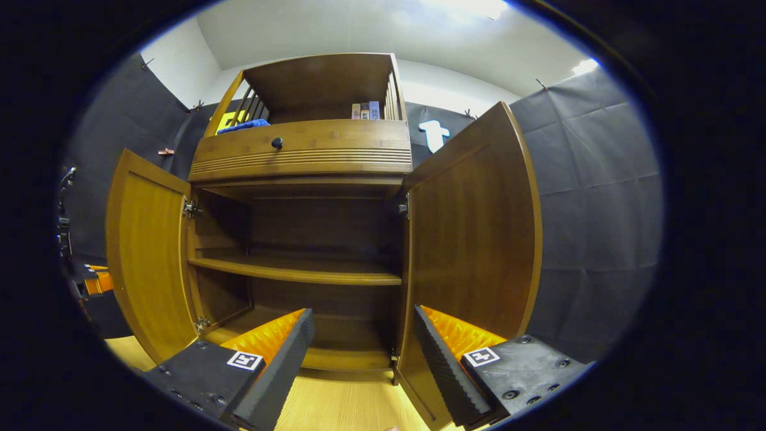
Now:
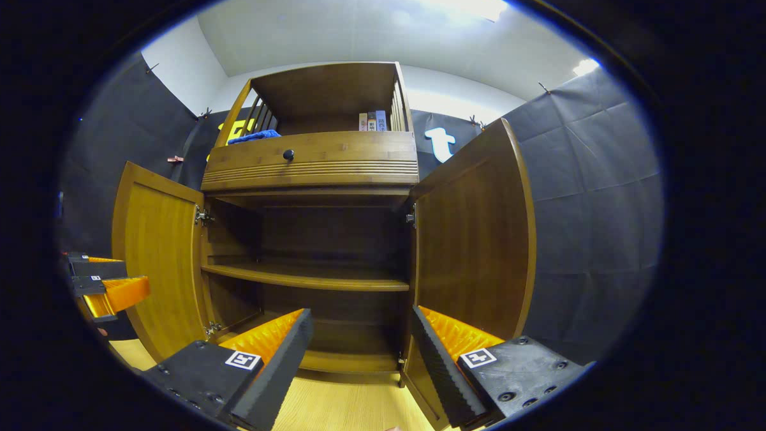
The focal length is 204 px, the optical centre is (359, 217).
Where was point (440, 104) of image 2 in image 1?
[436, 98]
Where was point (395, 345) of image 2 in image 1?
[388, 341]
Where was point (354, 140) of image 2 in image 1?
[345, 128]
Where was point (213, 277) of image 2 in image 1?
[201, 271]
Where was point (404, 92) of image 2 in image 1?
[399, 84]
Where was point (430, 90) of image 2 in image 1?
[426, 84]
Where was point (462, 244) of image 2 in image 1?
[458, 234]
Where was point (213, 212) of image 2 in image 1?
[201, 203]
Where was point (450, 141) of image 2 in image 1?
[444, 134]
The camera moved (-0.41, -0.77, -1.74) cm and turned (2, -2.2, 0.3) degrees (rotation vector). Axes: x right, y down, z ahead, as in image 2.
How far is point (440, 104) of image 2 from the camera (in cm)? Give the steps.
Same point in image 1: (436, 98)
Lens distortion: too large to triangulate
Depth ≈ 139.1 cm
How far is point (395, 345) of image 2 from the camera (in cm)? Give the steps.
Same point in image 1: (388, 341)
Lens distortion: too large to triangulate
Depth ≈ 51.7 cm
